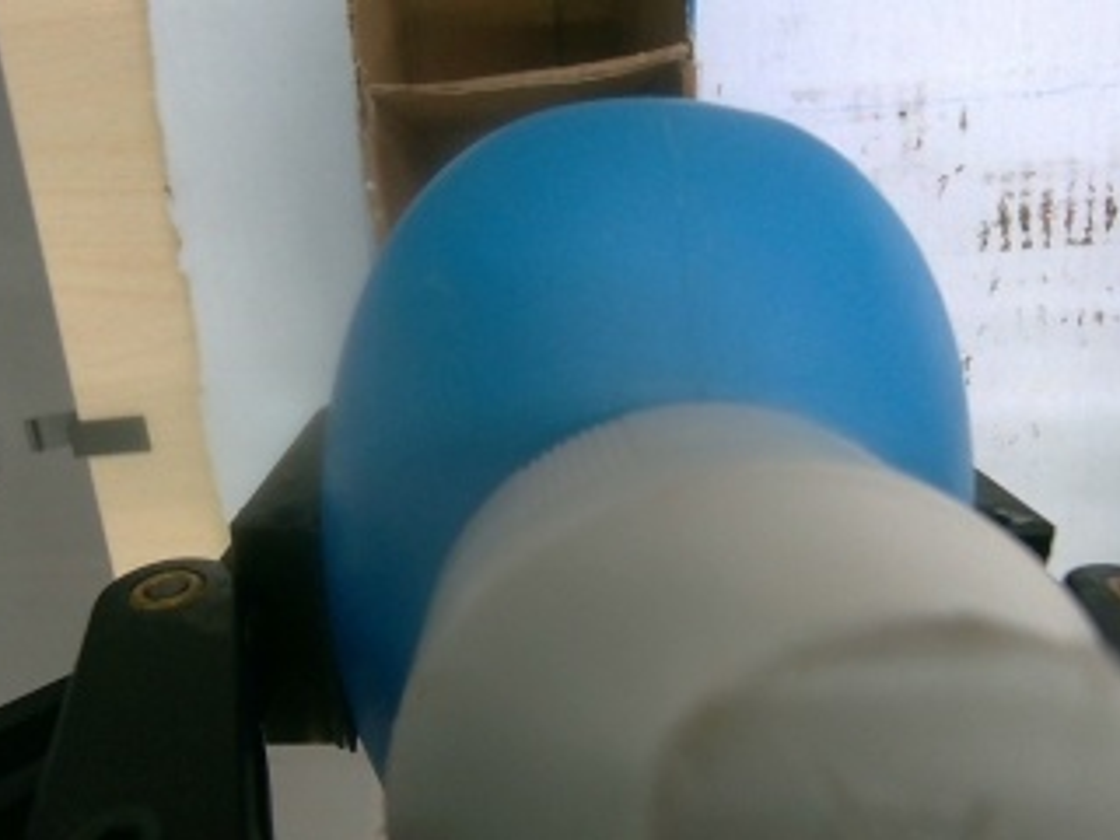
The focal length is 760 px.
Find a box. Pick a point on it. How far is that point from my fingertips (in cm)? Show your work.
Where the fingertips would meet: pixel (590, 471), depth ≈ 11.4 cm
Box: pixel (467, 61), depth ≈ 36.8 cm
Forward = object depth − fingertip depth = 36.8 − 11.4 = 25.4 cm
Right of the fingertips ≈ -3.8 cm
Down from the fingertips ≈ -18.2 cm
Distance = √(forward² + right² + down²) = √(25.4² + (-3.8)² + (-18.2)²) = 31.5 cm
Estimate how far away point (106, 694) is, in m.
0.072
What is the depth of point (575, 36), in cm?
36.8
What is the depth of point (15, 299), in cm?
104.7
